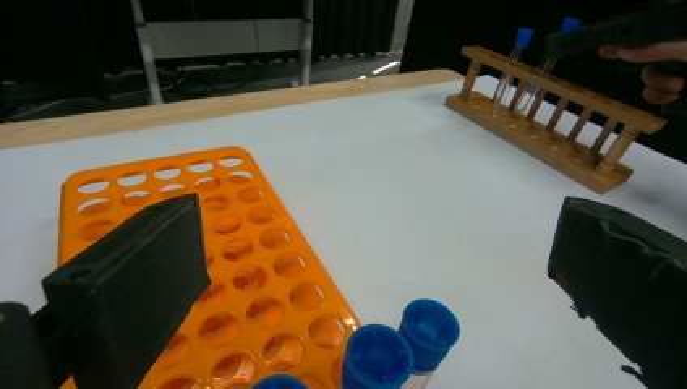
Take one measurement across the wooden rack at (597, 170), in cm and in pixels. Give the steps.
True size: about 21.3 cm
Opposite edges: (462, 89), (622, 152)
Size in the image = sqrt((622 - 462)^2 + (152 - 89)^2) = 172 px
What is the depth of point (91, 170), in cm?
23.8
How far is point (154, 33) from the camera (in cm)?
147.2
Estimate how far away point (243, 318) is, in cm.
16.8
